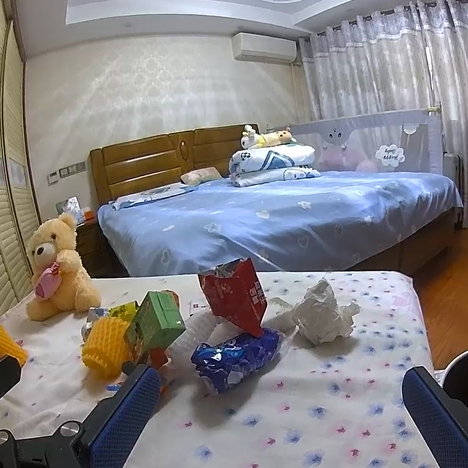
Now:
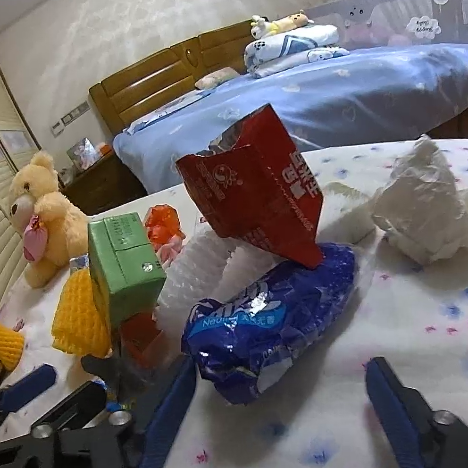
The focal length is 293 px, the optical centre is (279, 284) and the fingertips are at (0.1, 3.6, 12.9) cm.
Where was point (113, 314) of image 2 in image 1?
[151, 343]
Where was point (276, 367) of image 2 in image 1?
[236, 374]
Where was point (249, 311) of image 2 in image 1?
[227, 348]
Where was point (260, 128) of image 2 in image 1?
[244, 268]
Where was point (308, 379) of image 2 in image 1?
[248, 390]
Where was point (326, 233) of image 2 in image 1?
[266, 323]
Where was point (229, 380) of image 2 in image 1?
[215, 374]
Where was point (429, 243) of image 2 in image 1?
[318, 333]
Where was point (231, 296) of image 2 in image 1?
[217, 343]
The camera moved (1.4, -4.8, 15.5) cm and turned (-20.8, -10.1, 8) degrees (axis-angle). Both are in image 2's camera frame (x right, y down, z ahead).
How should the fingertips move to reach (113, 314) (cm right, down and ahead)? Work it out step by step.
In image 1: (151, 343)
Lens distortion: large, but it mostly cancels out here
Without the rotation = (151, 343) rotated by (20.8, 10.1, -8) degrees = (212, 248)
Disparity in x = 212 − 113 = 99 px
Pixels from centre = 212 − 279 = -67 px
Depth = (focal length × move right − pixels from centre × move ahead) / disparity = (293 × 1.4 − (-67) × 15.5) / 99 = (410.2 − (-1038.5)) / 99 = 1448.7 / 99 = 14.6 cm
Right of the camera ≈ -9.3 cm
Down from the camera ≈ 1.7 cm
From the fingertips = (right, down, depth) − fingertips = (-9.3, 1.7, 14.6) − (0.1, 3.6, 12.9) = (-9.4, -1.9, 1.7) cm
Between the fingers? no
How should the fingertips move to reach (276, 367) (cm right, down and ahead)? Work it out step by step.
In image 1: (236, 374)
Lens distortion: small
Without the rotation = (236, 374) rotated by (20.8, 10.1, -8) degrees = (294, 266)
Disparity in y = 266 − 367 = -101 px
Pixels from centre = 266 − 284 = -18 px
Depth = (focal length × move down − pixels from centre × move ahead) / disparity = (293 × (-4.8) − (-18) × 15.5) / (-101) = (-1406.4 − (-279)) / (-101) = -1127.4 / (-101) = 11.2 cm
Right of the camera = (x − centre x) × depth / focal length = (276 − 279) × 11.2 / 293 = -0.1 cm
Down from the camera = (y − centre y) × depth / focal length = (367 − 284) × 11.2 / 293 = 3.2 cm
From the fingertips = (right, down, depth) − fingertips = (-0.1, 3.2, 11.2) − (0.1, 3.6, 12.9) = (-0.2, -0.4, -1.7) cm
Between the fingers? yes
